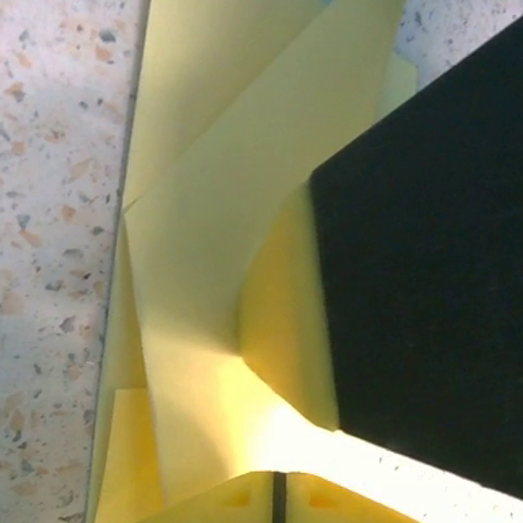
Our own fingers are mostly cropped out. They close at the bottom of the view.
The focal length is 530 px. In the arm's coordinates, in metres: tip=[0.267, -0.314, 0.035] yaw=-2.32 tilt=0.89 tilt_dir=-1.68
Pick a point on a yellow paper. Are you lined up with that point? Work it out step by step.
Yellow paper: at (197, 229)
Spot straight below the gripper: (199, 470)
Error right in the picture: about -0.002 m
Error up in the picture: about 0.050 m
Picture right, in the arm's axes = (cos(yaw), sin(yaw)) = (cos(-2.32), sin(-2.32)) = (-0.681, -0.732)
Picture up, in the arm's axes = (-sin(yaw), cos(yaw)) = (0.732, -0.681)
Move = error right * picture right + error up * picture up = -0.002 * (-0.681, -0.732) + 0.050 * (0.732, -0.681) = (0.038, -0.033) m
Goal = tip + move = (0.267, -0.314) + (0.038, -0.033) = (0.305, -0.347) m
Distance to move = sqrt(0.038^2 + (-0.033)^2) = 0.050 m
Lined up (within 0.02 m)? 0.050 >= 0.02, so no
